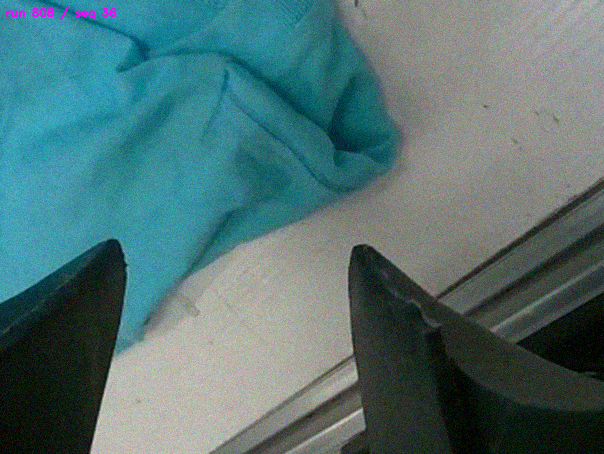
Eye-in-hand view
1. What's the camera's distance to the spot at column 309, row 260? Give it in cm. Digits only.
22.6
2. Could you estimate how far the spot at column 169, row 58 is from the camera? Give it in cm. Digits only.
18.4
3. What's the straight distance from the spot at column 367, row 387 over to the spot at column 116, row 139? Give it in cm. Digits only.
11.6
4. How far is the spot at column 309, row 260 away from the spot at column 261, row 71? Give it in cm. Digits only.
7.4
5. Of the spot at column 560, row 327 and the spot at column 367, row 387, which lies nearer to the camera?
spot at column 367, row 387
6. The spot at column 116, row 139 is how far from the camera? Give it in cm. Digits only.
20.0
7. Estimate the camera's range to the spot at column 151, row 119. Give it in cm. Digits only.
19.3
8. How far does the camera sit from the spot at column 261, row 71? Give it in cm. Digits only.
17.8
